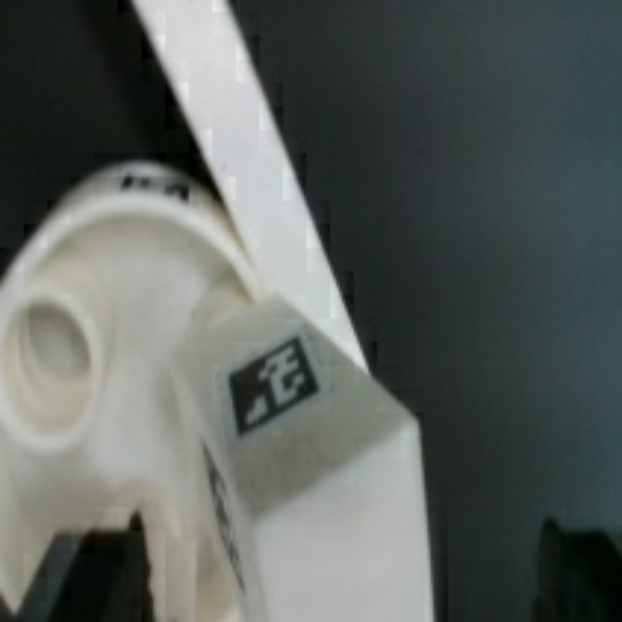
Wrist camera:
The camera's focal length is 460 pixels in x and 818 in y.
Tell me how far into the scene the surface at (305, 231) sits, measured from the camera. (in cm) Round it. Tell me briefly. Answer: 15 centimetres from the camera.
farther from camera: the surface at (254, 325) or the surface at (281, 443)? Tell me briefly. Answer: The farther one is the surface at (254, 325).
Which object, the surface at (134, 86) or the surface at (535, 131), has more distance to the camera? Tell me briefly. Answer: the surface at (535, 131)
How far does the surface at (254, 325) sit from the surface at (328, 81) (cm)? Round it. Tell me briefly. Answer: ~7 centimetres
Could you check which is nearer to the camera, the surface at (328, 81) or the surface at (234, 257)? Tell me briefly. Answer: The surface at (234, 257), it seems.
Estimate, in the real 3D scene, the distance from the surface at (305, 231) to the surface at (281, 443). (in cm) Round it. Tell me briefly. Answer: Around 6 centimetres, point to point.
Taking depth into account, what's the distance between the surface at (134, 86) and the surface at (234, 257) (cm)? Round it. Tell me briefly. Answer: Around 5 centimetres.
